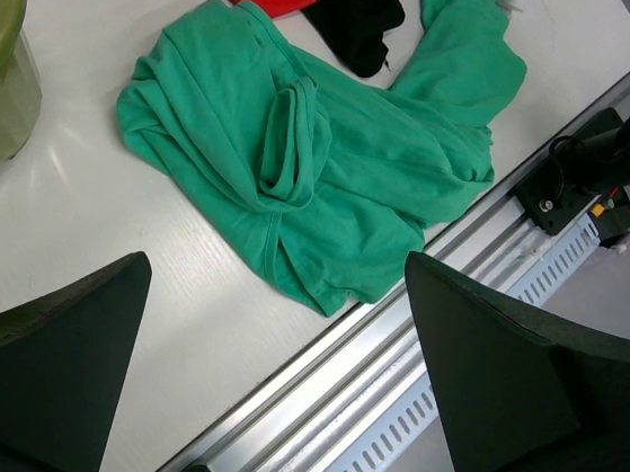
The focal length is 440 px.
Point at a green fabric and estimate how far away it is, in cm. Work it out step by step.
Location: (321, 172)
Edge pixels: (244, 2), (459, 215)
Apparent size = √((459 - 244)² + (215 - 2)²) = 303 px
Actual size ≈ 27.2 cm
Depth = focal length × actual size / apparent size = 440 × 27.2 / 303 = 39.5 cm
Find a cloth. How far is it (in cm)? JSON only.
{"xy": [360, 7], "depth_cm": 43.1}
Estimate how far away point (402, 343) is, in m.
0.415
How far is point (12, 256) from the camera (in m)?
0.332
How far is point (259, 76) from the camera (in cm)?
35.8
